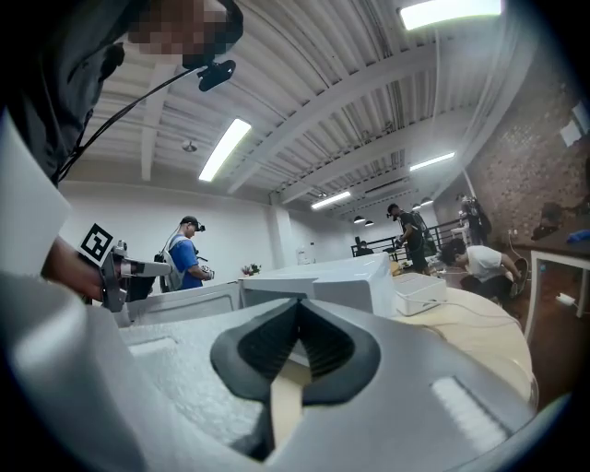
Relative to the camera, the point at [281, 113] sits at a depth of 1.54 m.
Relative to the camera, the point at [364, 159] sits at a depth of 2.42 m.
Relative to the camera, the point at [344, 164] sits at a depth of 2.69 m.
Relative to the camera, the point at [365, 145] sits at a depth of 2.37 m.
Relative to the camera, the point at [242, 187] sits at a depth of 3.15 m.
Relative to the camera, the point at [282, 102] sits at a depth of 1.38 m.
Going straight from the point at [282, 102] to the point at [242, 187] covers 2.19 m.
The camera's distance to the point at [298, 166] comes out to 2.83 m.
